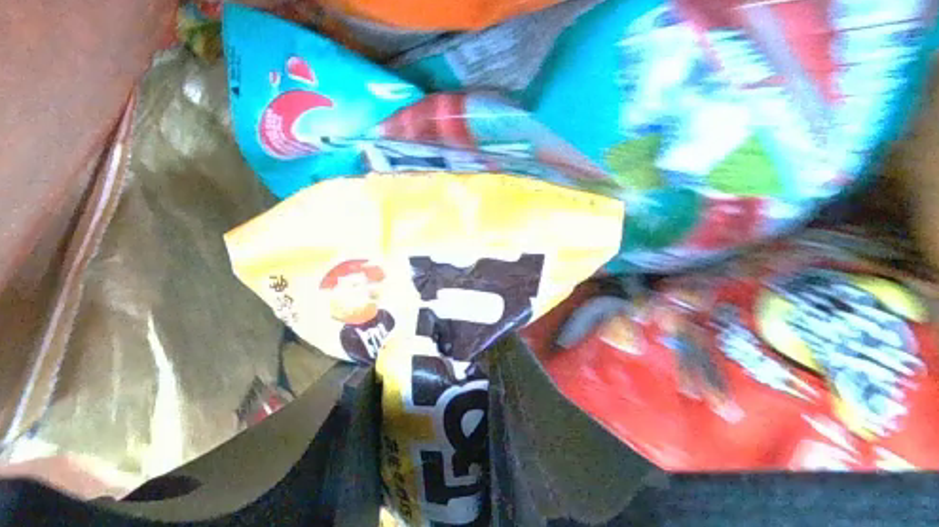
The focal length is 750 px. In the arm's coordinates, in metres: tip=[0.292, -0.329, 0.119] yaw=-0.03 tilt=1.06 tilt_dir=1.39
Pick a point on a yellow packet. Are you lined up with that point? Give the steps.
Yellow packet: pixel (431, 277)
Going straight down, the gripper lands at: (437, 348)
Offset right in the image ≈ -0.008 m
Offset up in the image ≈ 0.010 m
Image right, in the arm's axes = (cos(yaw), sin(yaw)) = (cos(-0.03), sin(-0.03)) = (1.000, -0.030)
Image up, in the arm's axes = (-sin(yaw), cos(yaw)) = (0.030, 1.000)
Move = offset right × image right + offset up × image up = -0.008 × (1.000, -0.030) + 0.010 × (0.030, 1.000) = (-0.008, 0.010) m
Target = tip + move = (0.292, -0.329) + (-0.008, 0.010) = (0.284, -0.319) m
Length of the move = √((-0.008)² + 0.010²) = 0.013 m
Lined up (within 0.02 m)? 0.013 < 0.02, so yes
